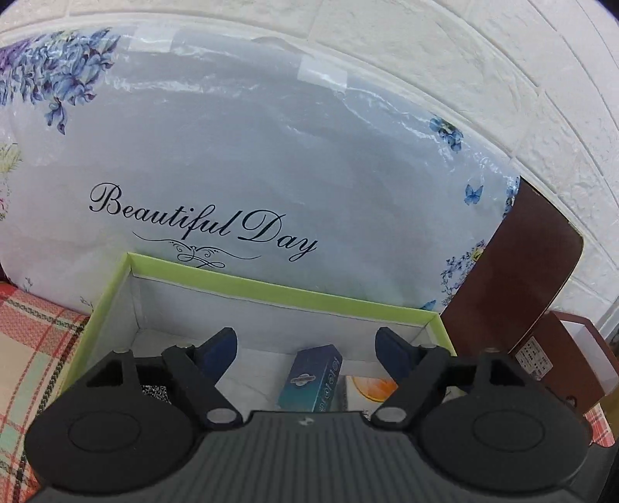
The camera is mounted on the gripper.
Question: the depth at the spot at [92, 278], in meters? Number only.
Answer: 0.202

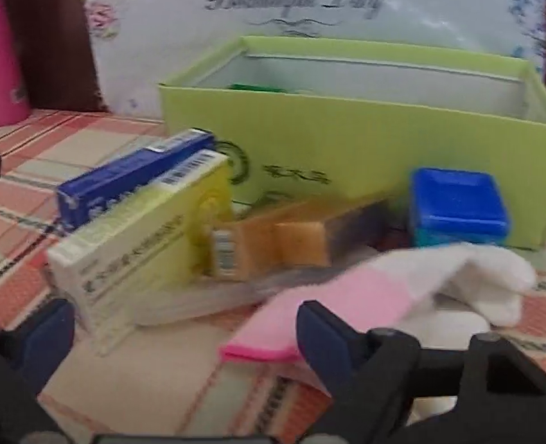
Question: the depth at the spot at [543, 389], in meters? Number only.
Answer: 0.072

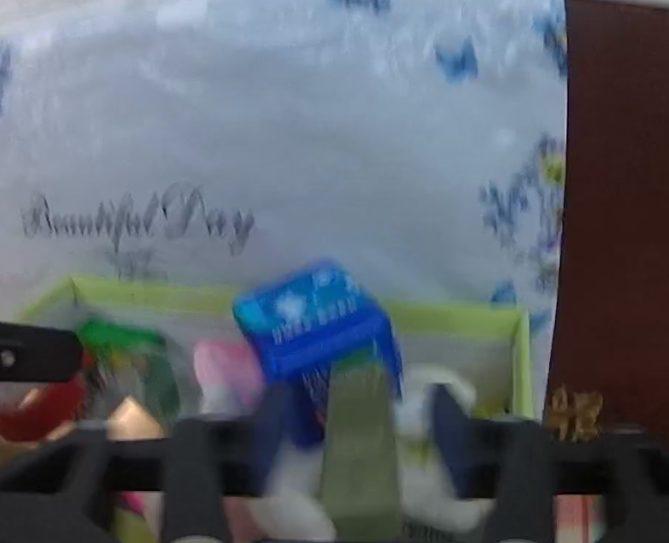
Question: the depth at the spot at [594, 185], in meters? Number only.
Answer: 0.229

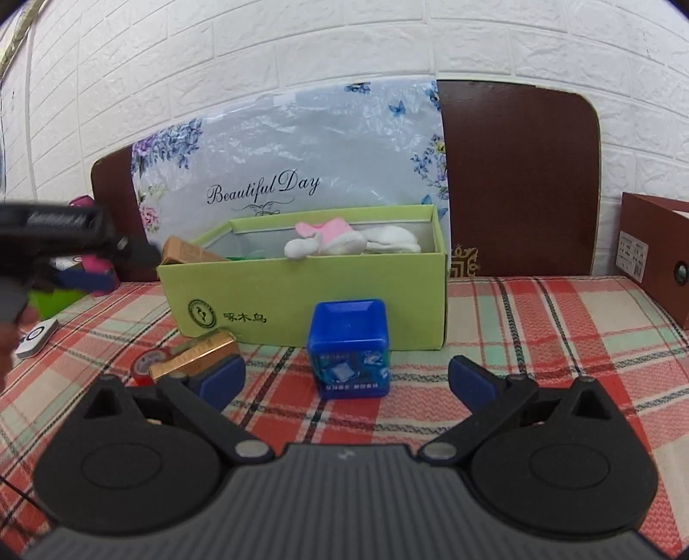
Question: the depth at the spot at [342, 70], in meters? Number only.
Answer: 0.335

